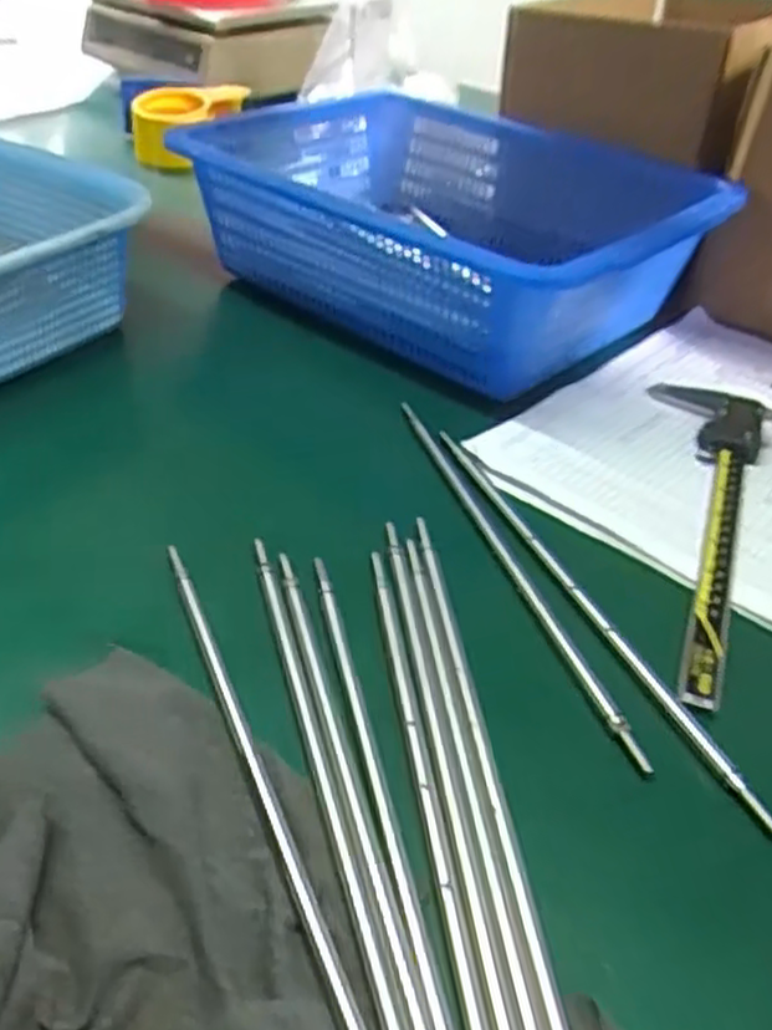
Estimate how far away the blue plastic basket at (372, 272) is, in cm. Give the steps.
Endpoints: (167, 143), (673, 290)
True size ≈ 39.2 cm
Apparent size = sqrt((673 - 167)^2 + (290 - 143)^2) = 527 px
Focal length ≈ 890 px
Depth = focal length * true size / apparent size = 890 * 39.2 / 527 = 66.2 cm
